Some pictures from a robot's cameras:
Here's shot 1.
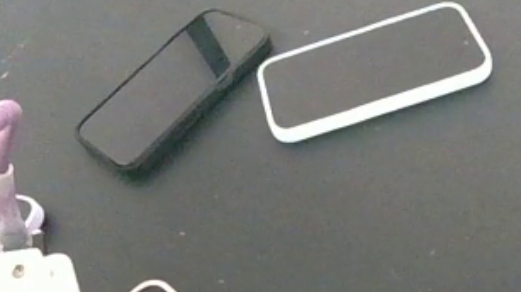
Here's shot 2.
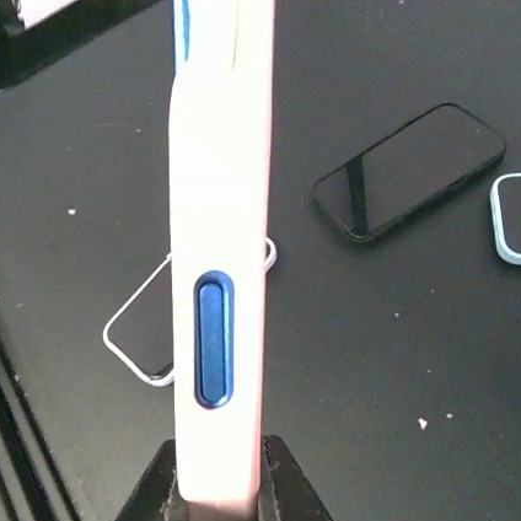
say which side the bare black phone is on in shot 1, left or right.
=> Left
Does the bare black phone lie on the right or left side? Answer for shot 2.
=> Right
